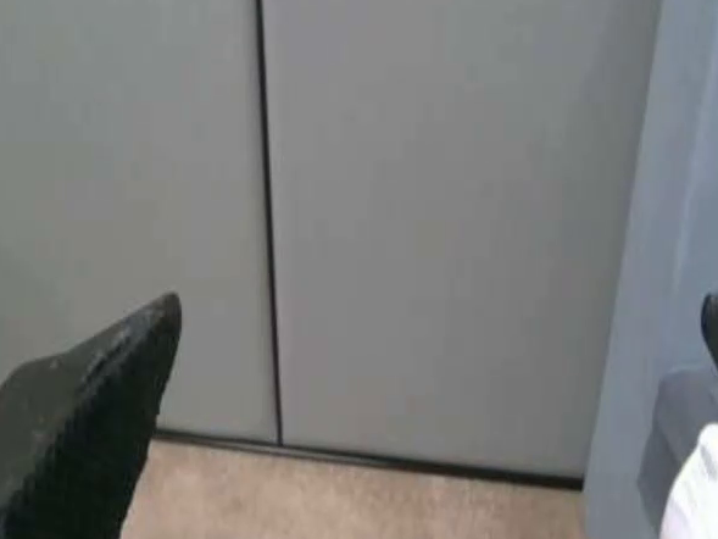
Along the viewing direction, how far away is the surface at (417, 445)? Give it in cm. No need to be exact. 80
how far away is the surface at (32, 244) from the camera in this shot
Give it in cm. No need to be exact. 78
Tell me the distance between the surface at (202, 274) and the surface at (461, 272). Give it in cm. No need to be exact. 32
